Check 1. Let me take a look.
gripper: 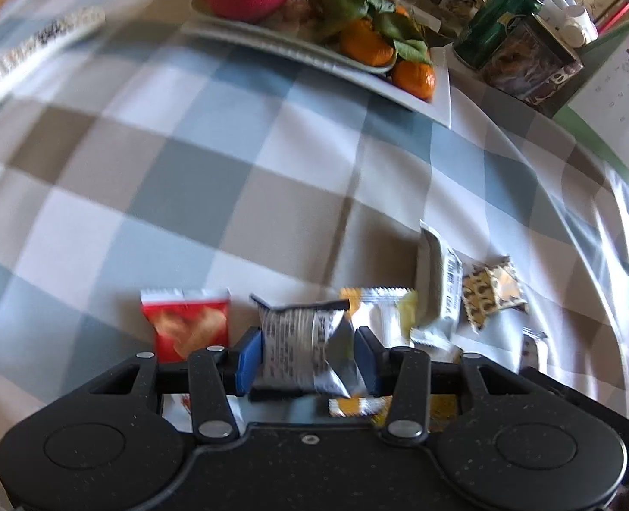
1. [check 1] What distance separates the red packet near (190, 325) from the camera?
~15.2cm
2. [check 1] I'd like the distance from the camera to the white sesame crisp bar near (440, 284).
~18.7cm
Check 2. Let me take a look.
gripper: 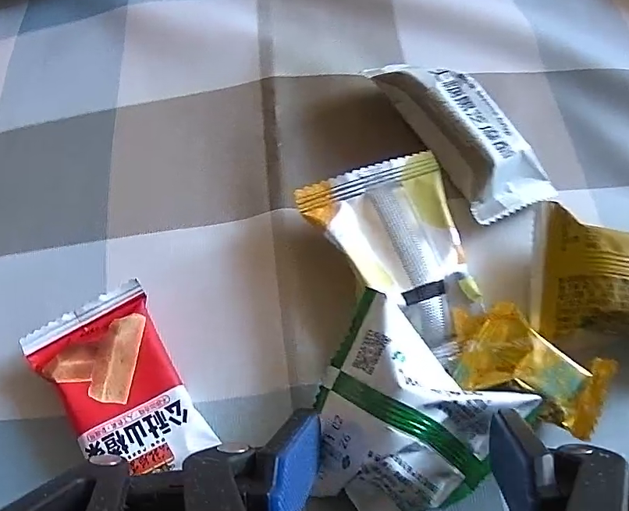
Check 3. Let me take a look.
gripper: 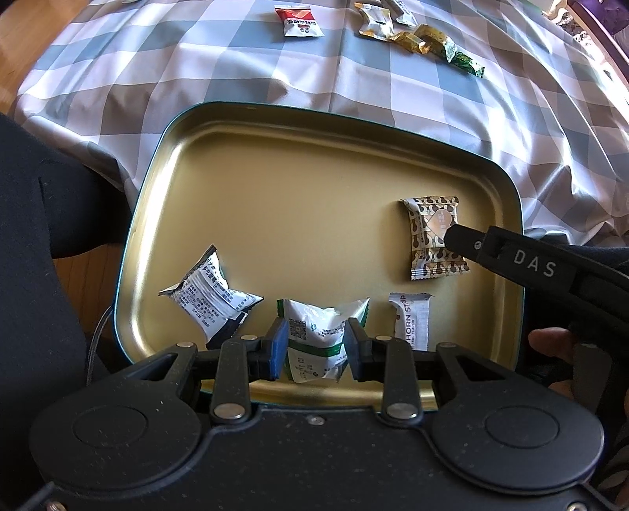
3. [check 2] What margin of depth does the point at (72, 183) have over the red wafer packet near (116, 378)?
~4.3cm
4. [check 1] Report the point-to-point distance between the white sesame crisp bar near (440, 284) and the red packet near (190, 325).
~14.6cm
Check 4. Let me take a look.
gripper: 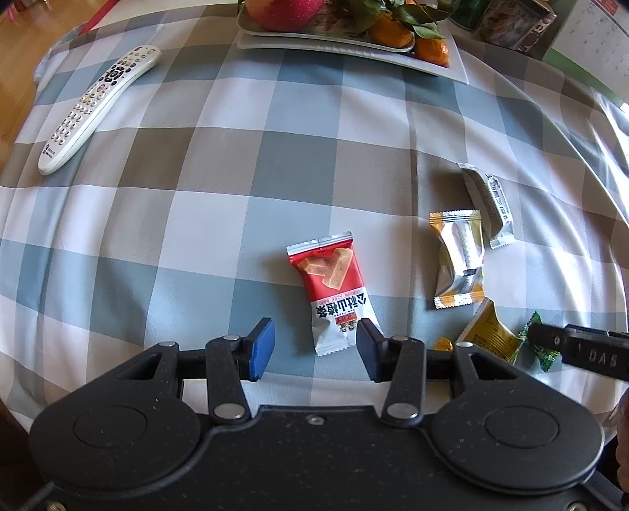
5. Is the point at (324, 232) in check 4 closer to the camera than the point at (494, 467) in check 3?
Nope
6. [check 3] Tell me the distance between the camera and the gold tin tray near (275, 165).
~22.4cm
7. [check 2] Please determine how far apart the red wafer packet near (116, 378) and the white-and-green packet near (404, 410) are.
~9.3cm
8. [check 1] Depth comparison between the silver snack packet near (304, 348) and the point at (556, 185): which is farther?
The point at (556, 185)
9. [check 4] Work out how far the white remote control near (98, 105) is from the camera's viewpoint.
~20.1cm
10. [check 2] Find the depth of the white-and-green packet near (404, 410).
~14.1cm
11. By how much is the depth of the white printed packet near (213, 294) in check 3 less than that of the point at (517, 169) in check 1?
9.3cm
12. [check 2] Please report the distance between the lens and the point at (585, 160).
~21.9cm
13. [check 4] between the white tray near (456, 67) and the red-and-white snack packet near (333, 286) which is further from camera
The white tray
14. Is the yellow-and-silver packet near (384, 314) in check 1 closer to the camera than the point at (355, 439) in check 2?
Nope
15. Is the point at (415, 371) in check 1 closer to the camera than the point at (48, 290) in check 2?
Yep
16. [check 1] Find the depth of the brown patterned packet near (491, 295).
~20.2cm
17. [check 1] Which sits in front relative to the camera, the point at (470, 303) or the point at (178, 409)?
The point at (178, 409)
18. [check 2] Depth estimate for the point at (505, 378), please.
~16.7cm
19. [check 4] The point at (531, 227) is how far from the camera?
~23.2cm
